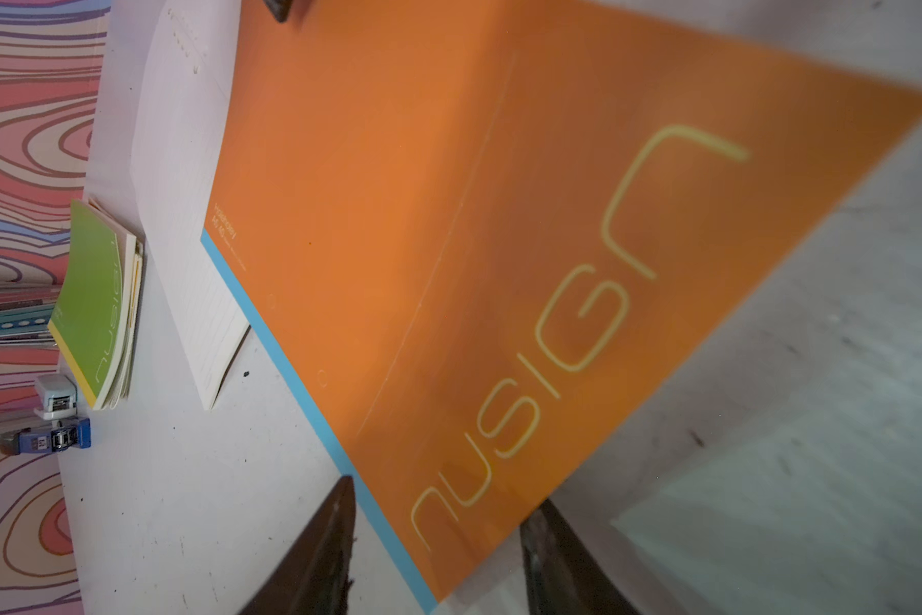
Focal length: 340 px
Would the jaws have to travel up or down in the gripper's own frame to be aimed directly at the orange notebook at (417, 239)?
up
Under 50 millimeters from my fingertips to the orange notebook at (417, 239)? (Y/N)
N
